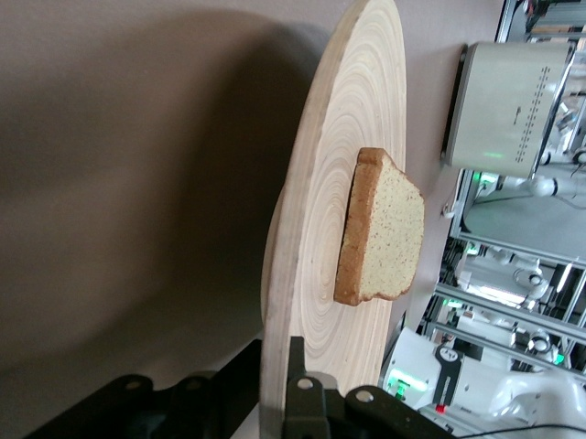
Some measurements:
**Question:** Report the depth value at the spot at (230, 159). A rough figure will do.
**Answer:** 184 mm.

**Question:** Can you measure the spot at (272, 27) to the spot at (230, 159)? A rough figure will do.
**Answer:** Roughly 75 mm.

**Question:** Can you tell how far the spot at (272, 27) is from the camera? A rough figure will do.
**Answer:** Around 189 mm.

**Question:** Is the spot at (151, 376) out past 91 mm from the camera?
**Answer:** Yes.

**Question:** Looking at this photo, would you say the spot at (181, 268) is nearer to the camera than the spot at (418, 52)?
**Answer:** Yes.

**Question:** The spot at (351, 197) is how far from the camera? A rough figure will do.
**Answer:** 223 mm.

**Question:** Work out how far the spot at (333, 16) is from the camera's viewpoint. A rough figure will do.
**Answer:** Roughly 242 mm.

